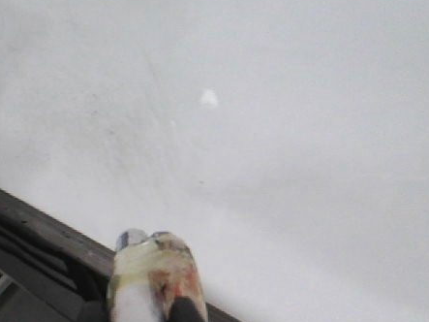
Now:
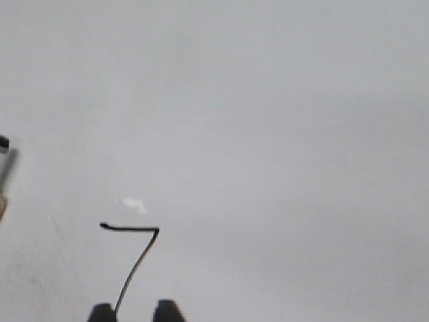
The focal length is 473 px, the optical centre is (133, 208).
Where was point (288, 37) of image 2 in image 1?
out of view
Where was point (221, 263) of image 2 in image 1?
[391, 125]
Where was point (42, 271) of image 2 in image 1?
[122, 120]
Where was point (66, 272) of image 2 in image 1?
[153, 123]
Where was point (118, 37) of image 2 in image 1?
out of view
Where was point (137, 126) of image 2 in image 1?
out of view
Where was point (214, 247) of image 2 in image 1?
[385, 101]
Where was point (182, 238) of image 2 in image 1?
[334, 84]
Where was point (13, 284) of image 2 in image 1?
[84, 134]
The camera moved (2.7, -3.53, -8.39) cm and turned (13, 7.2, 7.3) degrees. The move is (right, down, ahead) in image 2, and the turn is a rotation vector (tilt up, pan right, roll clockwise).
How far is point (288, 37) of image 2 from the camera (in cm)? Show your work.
Match in image 1: out of view, so can't triangulate
Depth by eye ~ 28.9 cm
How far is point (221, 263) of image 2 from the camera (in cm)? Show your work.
Match in image 1: (391, 125)
Lens distortion: small
With the camera's turn undone = (391, 125) rotated by (-13, -7.2, -7.3) degrees = (309, 209)
Disparity in x = 309 - 221 = 88 px
Pixels from centre = 309 - 133 = 176 px
Depth = (focal length * move right - pixels from centre * move ahead) / disparity = (473 * 2.7 - 176 * (-8.39)) / 88 = (1277.1 - (-1476.64)) / 88 = 2753.74 / 88 = 31.3 cm
